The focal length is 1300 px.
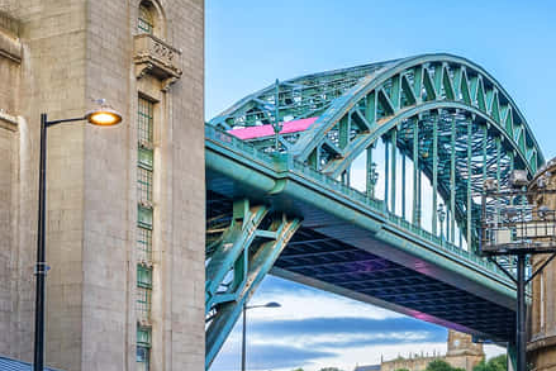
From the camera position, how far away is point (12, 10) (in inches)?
2201

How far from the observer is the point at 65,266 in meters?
52.4

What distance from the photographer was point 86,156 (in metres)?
53.1

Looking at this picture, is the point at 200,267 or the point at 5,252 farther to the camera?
the point at 200,267

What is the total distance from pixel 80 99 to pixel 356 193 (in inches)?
1121

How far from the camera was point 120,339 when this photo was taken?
2168 inches

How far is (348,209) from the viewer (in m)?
77.0

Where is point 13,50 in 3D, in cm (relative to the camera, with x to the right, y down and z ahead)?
(-1092, -560, 5400)

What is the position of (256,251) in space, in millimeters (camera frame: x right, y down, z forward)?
(-1268, 3893, 76887)

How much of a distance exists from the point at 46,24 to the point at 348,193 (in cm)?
2721

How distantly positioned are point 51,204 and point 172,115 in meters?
9.11

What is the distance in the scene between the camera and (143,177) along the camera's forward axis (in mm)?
58517

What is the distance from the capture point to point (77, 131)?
52.9 meters

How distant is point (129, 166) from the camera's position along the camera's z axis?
185 feet

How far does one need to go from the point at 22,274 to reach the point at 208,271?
67.0 ft

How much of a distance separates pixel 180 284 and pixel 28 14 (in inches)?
554

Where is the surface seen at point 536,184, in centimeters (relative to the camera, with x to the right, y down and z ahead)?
(1129, -5, 5637)

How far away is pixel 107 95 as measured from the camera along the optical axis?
54716mm

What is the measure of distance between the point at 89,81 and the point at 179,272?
431 inches
